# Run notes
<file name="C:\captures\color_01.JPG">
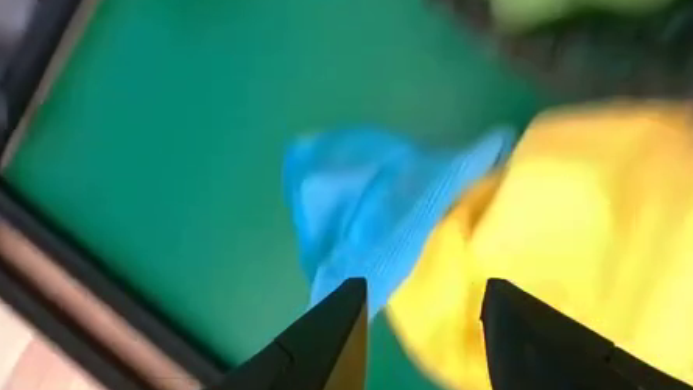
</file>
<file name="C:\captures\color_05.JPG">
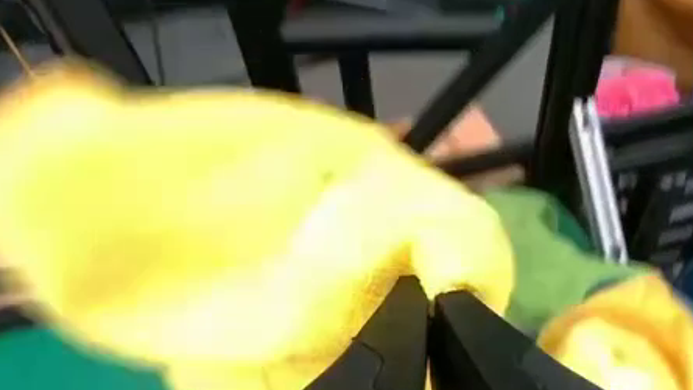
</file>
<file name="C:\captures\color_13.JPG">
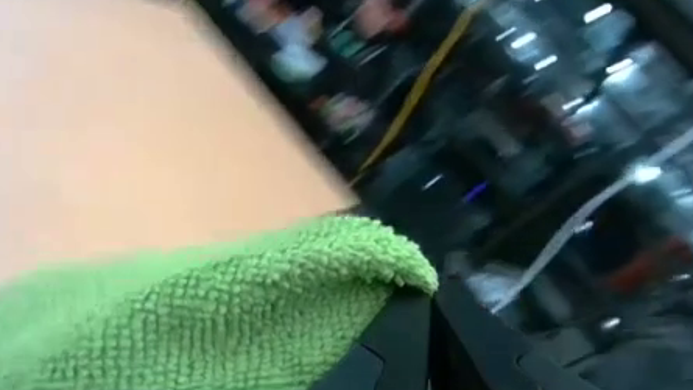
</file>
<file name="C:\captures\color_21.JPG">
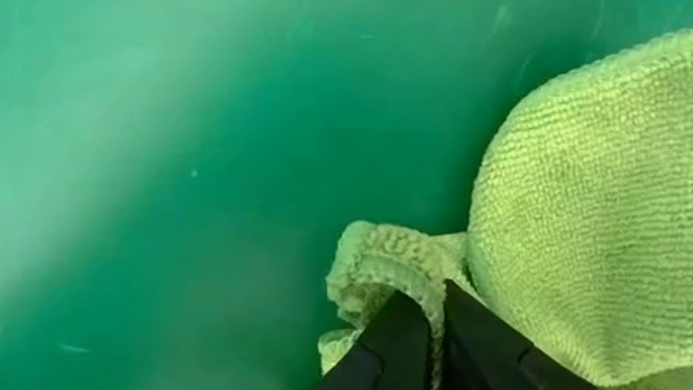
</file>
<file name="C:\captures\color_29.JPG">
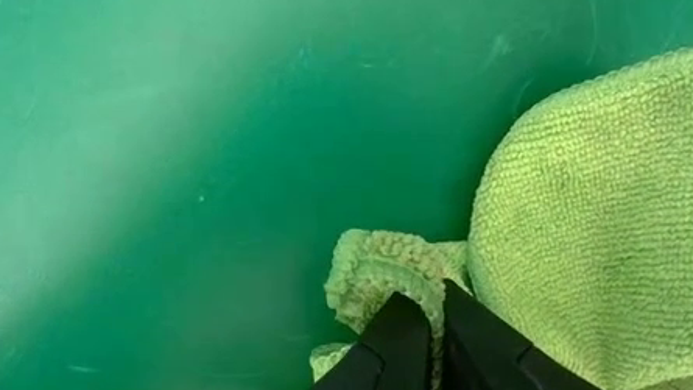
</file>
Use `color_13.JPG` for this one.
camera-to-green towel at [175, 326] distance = 93 mm.
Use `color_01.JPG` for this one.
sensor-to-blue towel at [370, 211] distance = 305 mm.
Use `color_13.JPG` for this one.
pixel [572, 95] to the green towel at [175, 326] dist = 3044 mm.
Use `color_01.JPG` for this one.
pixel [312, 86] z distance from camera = 347 mm.
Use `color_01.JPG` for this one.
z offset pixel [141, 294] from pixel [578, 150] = 108 mm.
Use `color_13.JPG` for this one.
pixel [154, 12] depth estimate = 1214 mm.
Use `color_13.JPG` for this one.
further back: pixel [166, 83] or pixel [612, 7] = Pixel [612, 7].
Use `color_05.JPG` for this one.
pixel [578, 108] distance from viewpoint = 431 mm.
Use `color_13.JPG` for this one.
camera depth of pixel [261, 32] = 2489 mm.
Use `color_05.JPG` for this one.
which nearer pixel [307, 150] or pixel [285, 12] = Pixel [307, 150].
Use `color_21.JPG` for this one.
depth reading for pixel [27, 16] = 132 mm.
